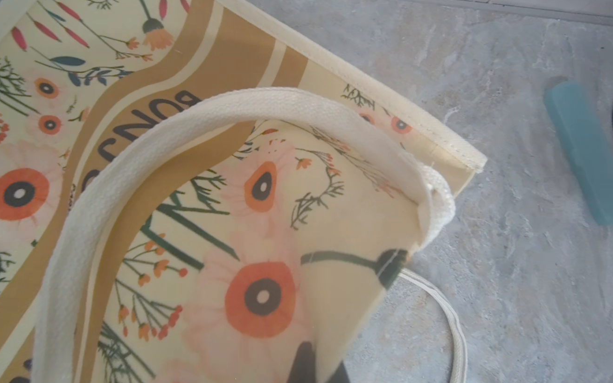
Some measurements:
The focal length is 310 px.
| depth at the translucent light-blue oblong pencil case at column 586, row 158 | 46.6 centimetres |
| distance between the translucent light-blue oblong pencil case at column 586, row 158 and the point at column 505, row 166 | 16.2 centimetres |
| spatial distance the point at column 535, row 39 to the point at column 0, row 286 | 72.7 centimetres |
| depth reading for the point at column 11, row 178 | 27.4 centimetres |
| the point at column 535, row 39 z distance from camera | 48.6 centimetres |
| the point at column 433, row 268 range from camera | 38.1 centimetres |
